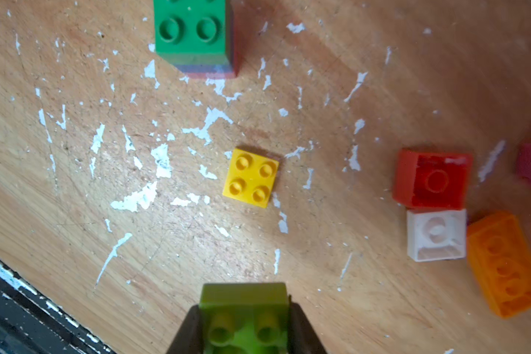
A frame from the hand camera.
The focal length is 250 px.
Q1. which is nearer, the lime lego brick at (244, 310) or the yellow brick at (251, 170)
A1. lime lego brick

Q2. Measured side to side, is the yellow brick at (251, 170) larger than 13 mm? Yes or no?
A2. yes

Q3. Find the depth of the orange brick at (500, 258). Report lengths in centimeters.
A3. 16.6

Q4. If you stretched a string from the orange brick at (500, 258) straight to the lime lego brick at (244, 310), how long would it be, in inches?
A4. 7.4

